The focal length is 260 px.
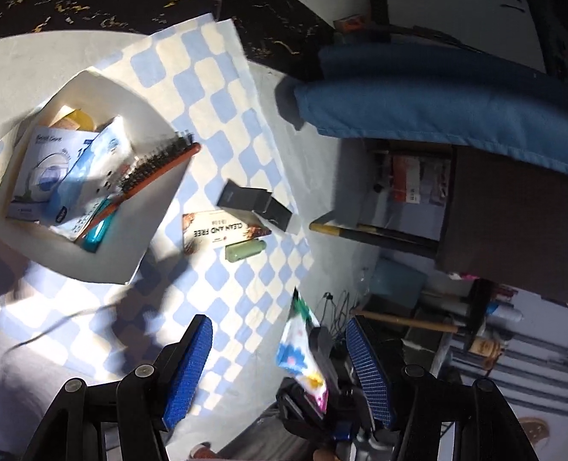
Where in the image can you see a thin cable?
(54, 327)

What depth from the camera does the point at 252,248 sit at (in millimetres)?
560

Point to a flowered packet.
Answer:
[302,350]

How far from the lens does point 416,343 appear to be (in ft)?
3.638

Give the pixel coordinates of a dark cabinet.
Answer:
(525, 228)

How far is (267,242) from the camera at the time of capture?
2.106ft

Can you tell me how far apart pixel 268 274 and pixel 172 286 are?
282 mm

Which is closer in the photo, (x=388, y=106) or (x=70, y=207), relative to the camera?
(x=70, y=207)

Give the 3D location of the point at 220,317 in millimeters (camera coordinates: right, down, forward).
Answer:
(-143, 193, 553)

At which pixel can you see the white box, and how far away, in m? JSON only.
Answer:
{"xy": [133, 258], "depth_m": 0.237}

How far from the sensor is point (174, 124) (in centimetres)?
37.7

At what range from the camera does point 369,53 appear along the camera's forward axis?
0.464 metres

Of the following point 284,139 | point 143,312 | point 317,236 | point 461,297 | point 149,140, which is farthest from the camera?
point 461,297

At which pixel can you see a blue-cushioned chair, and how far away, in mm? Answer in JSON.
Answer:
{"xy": [452, 100], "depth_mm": 341}

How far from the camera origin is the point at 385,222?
4.996 ft

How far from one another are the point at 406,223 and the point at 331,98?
1296mm

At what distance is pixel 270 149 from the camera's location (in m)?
0.581

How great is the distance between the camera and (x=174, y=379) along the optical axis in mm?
71

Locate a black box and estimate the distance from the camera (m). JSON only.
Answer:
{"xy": [255, 205], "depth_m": 0.430}

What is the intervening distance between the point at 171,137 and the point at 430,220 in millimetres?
1573

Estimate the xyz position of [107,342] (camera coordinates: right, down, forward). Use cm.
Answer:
(-29.4, 17.8, 33.4)

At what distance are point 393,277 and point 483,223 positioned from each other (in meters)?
1.074

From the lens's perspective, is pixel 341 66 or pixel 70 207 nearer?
pixel 70 207
